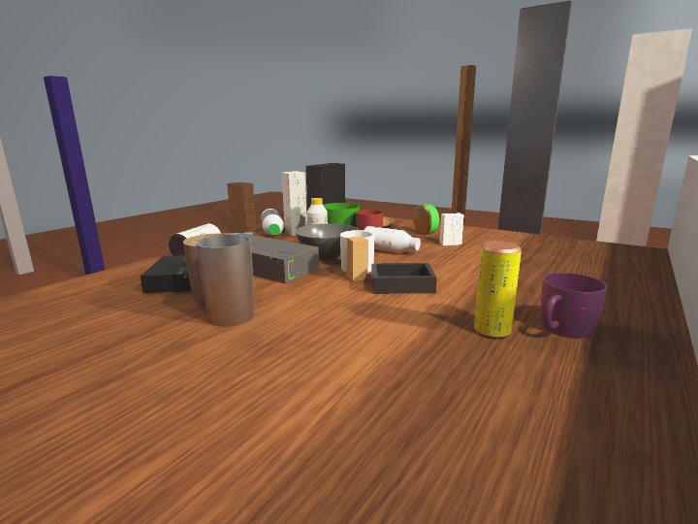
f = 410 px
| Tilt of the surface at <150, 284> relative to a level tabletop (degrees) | 90 |
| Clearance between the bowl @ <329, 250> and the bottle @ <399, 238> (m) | 0.026 |
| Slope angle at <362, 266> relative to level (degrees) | 90 |
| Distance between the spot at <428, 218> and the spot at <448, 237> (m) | 0.104 |
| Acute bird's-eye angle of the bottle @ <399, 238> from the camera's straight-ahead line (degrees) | 58 |
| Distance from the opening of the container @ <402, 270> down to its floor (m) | 0.023 |
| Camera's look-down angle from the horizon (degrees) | 18 |
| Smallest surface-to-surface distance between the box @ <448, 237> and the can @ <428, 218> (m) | 0.065 |
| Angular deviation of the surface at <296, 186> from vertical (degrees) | 0 |
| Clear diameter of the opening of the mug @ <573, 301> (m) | 0.080 |
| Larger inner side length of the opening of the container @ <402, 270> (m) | 0.098 |
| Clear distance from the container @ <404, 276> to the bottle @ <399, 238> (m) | 0.139 |
